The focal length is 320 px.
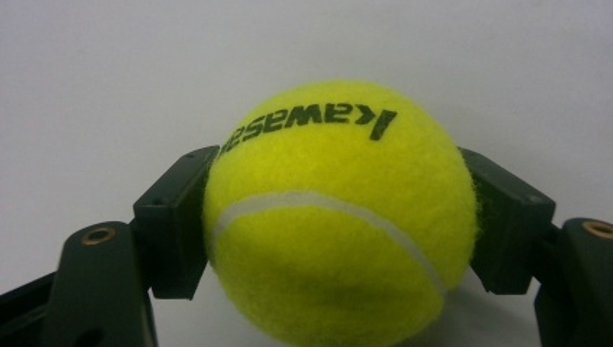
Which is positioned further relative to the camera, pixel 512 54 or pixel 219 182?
pixel 512 54

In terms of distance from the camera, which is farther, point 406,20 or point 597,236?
point 406,20

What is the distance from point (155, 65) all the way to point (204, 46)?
0.03 m

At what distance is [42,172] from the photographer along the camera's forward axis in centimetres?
15.6

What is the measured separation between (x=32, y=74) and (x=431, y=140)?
0.23 m

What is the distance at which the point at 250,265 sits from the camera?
64mm

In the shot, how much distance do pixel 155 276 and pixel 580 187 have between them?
5.41 inches

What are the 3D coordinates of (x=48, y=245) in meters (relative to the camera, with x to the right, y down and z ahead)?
(-0.117, 0.033, 0.141)

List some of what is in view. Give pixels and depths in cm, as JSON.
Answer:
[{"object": "ball", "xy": [333, 217], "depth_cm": 5.8}]

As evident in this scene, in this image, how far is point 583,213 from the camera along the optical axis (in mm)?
106

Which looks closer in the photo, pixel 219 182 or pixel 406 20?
pixel 219 182

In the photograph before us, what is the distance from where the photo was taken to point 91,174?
5.94 inches

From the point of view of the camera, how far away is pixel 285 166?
0.201ft

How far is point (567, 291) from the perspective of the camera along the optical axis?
0.201ft

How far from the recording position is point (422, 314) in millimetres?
67

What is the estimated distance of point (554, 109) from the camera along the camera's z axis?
0.393 feet

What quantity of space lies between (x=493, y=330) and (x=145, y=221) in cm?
10.7

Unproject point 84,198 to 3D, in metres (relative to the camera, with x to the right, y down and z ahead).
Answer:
(-0.104, 0.012, 0.147)
